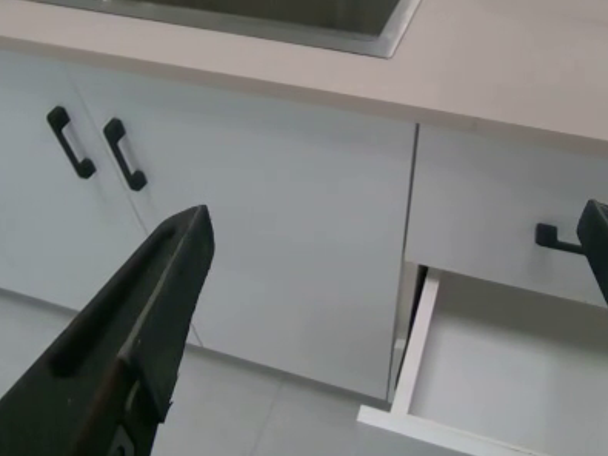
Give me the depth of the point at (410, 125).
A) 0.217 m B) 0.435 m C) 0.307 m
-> B) 0.435 m
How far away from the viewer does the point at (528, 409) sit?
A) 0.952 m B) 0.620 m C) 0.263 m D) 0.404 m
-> B) 0.620 m
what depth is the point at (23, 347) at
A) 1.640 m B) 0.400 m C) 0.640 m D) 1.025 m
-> D) 1.025 m
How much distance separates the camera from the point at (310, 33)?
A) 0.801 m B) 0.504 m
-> B) 0.504 m
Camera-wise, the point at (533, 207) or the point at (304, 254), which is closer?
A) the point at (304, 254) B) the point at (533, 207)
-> B) the point at (533, 207)
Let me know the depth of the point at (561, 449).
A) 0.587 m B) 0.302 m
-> A) 0.587 m
